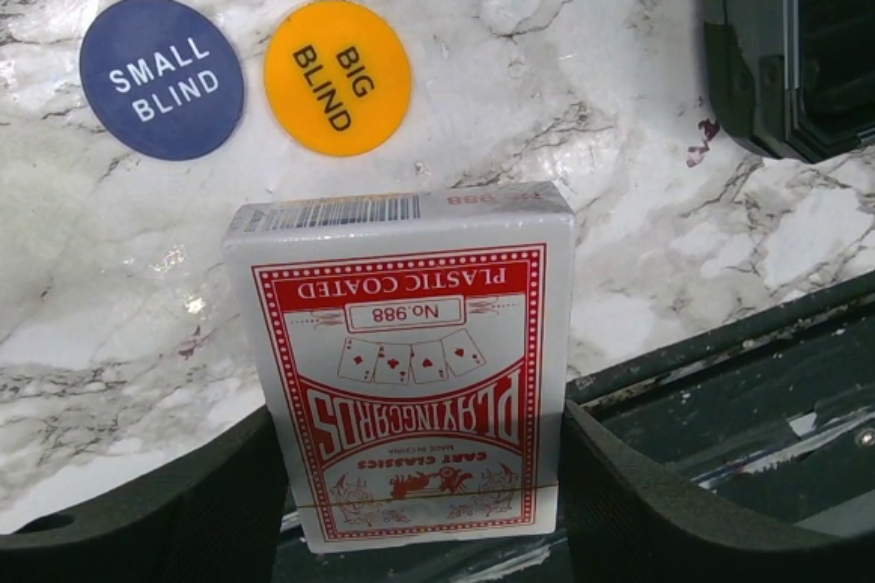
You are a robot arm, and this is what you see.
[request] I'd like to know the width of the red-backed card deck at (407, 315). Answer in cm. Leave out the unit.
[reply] 6.3
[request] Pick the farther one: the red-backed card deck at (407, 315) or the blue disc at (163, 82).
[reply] blue disc
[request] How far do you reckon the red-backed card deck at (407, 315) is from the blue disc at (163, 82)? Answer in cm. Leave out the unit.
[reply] 13.3
